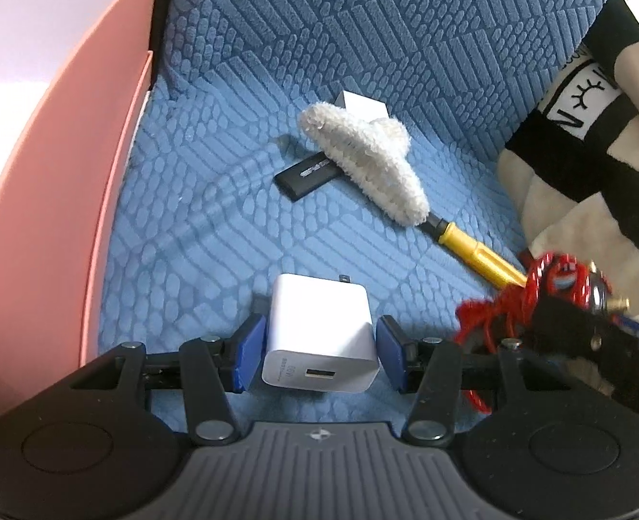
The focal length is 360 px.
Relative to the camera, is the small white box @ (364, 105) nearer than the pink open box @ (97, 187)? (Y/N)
N
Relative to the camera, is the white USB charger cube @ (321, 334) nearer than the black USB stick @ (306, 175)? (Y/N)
Y
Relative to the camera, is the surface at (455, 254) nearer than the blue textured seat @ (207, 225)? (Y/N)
N
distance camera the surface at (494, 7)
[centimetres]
I'd say 22.1 centimetres.
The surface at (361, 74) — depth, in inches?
It's 11.1 inches away.
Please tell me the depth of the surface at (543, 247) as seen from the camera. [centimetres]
Around 27.9 centimetres.
